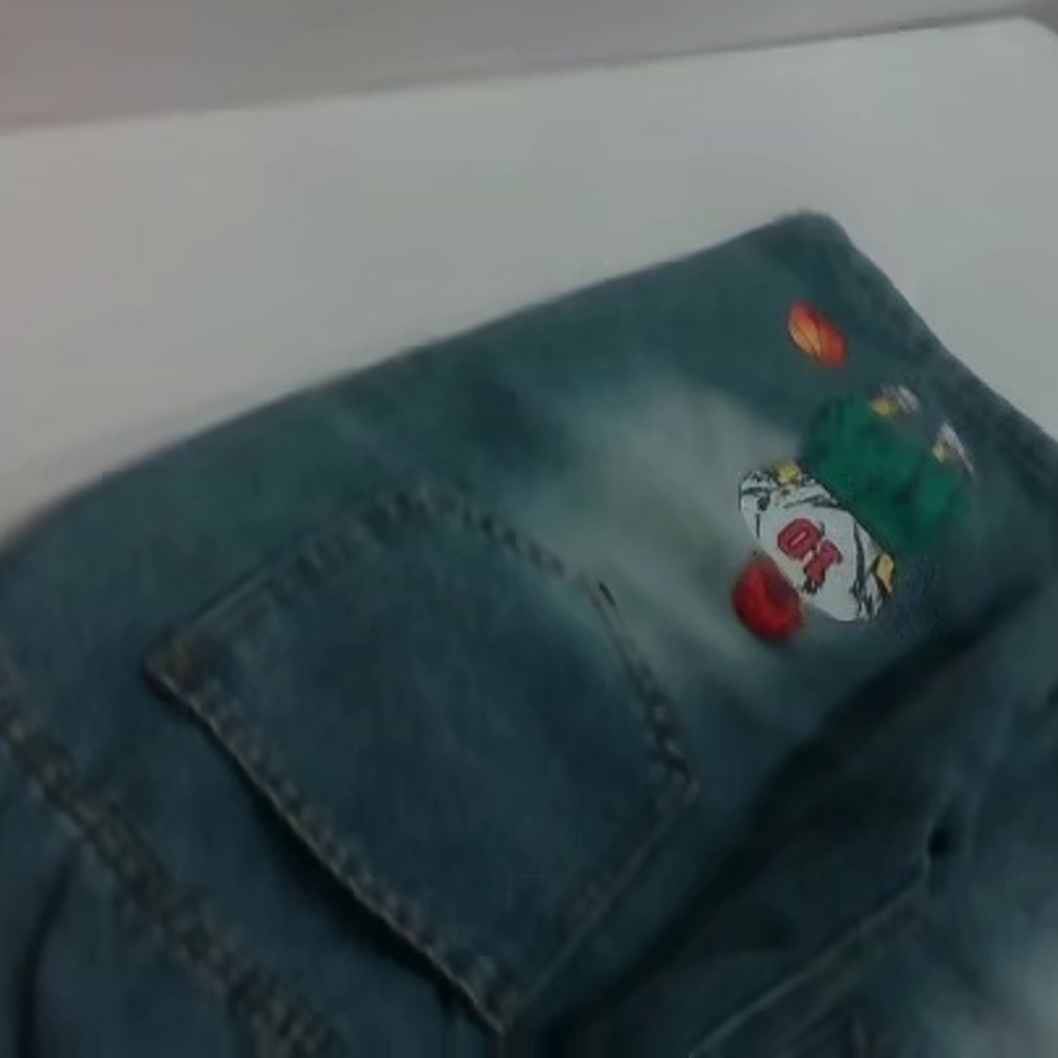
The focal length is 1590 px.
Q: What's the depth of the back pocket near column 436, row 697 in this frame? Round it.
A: approximately 40 centimeters
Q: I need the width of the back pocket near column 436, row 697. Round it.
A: approximately 12 centimeters
